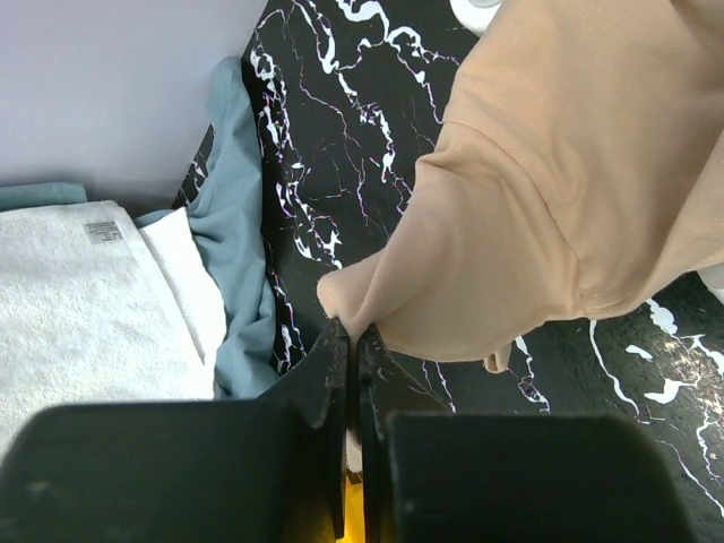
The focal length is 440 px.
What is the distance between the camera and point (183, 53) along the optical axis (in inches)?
15.09

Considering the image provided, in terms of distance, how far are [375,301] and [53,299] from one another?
38.9 centimetres

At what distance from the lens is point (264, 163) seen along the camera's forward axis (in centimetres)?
40.7

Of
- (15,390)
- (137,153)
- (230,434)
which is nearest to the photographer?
(230,434)

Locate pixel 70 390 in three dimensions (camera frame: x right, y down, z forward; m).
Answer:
(-0.263, 0.103, 0.391)

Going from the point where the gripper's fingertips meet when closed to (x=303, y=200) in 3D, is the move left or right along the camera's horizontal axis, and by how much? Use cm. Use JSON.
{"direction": "left", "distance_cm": 4.9}

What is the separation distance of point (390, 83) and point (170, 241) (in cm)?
28.7

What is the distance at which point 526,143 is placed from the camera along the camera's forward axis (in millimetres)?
186

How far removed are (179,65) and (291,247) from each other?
191 millimetres

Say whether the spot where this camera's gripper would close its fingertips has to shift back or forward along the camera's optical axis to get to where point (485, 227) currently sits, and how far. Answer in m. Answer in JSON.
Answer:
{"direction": "forward", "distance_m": 0.028}

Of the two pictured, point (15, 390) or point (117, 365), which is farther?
point (117, 365)

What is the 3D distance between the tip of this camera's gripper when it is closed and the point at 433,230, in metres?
0.047

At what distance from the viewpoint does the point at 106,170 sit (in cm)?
45.3

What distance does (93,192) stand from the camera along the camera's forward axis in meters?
0.469

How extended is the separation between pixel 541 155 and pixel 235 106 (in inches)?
11.62

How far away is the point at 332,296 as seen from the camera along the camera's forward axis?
0.479 feet

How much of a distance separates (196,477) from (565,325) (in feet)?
0.769

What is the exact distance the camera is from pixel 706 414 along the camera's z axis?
193 millimetres

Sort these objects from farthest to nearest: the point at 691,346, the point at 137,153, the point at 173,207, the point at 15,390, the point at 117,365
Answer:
the point at 173,207 > the point at 137,153 > the point at 117,365 > the point at 15,390 > the point at 691,346

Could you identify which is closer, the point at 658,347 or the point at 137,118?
the point at 658,347

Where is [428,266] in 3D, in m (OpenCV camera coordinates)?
(0.023, -0.003, 0.157)

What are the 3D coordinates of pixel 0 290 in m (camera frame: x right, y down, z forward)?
(-0.314, 0.012, 0.378)

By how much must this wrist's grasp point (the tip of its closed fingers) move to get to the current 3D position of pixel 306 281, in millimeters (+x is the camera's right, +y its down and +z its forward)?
(-48, -15, 234)

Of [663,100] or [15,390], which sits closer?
[663,100]

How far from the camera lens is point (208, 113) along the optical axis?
42.4 centimetres

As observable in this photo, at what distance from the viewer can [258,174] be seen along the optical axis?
1.293 ft

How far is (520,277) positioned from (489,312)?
0.074 feet
